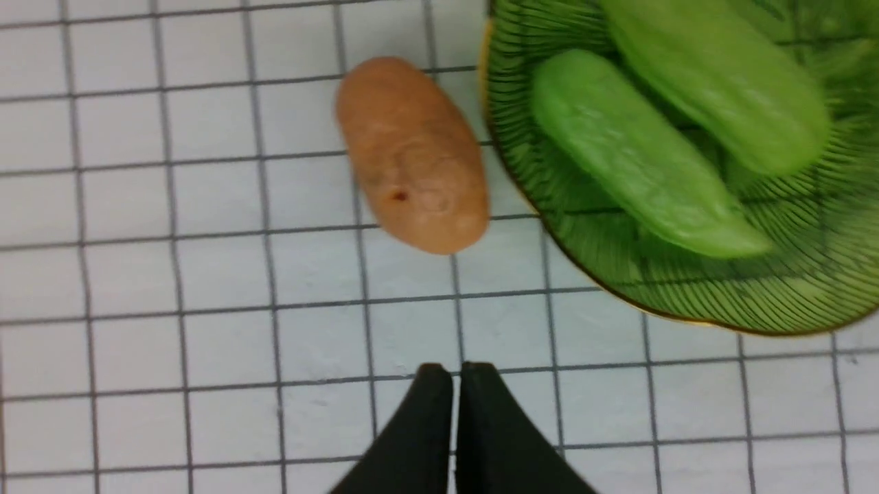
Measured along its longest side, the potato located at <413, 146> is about 0.093 metres.
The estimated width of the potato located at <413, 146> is 0.055 metres.
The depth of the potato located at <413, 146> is 0.263 metres.
